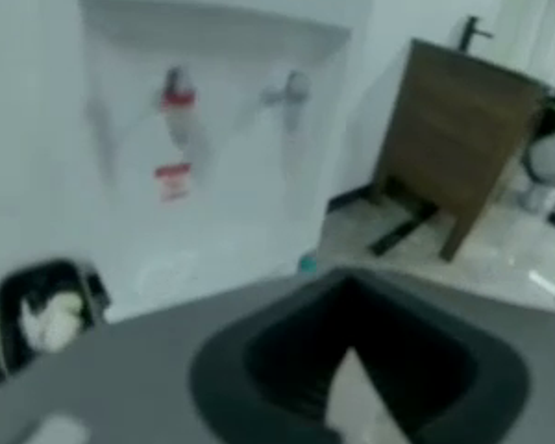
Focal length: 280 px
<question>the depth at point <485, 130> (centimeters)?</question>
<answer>It's roughly 68.5 centimeters from the lens.</answer>
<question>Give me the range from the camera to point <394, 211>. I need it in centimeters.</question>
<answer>Close to 118.8 centimeters.</answer>
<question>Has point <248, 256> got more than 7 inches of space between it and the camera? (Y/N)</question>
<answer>Y</answer>
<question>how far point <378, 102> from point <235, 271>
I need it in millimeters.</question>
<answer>Somewhere around 786 millimeters.</answer>
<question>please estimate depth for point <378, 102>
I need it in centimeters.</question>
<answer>It's roughly 86.7 centimeters from the lens.</answer>
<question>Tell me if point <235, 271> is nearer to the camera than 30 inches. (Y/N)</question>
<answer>Y</answer>
